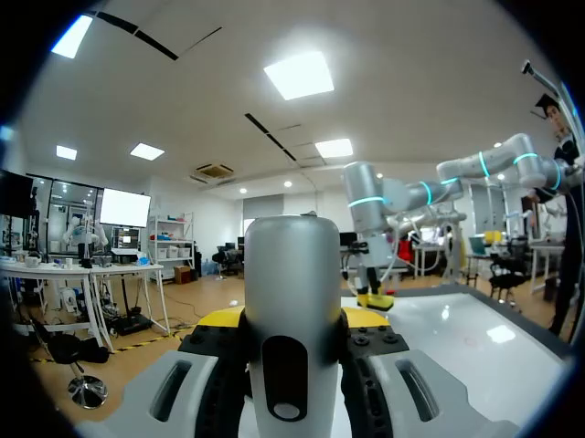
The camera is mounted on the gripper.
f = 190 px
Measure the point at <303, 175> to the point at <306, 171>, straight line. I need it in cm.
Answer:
About 27.1 cm
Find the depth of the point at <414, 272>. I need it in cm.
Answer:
About 416.7 cm
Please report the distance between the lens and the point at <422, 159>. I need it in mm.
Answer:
About 3343 mm
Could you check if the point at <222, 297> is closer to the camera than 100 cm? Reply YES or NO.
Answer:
NO
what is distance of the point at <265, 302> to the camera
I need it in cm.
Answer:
About 7.7 cm
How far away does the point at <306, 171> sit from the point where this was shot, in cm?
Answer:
About 419.6 cm
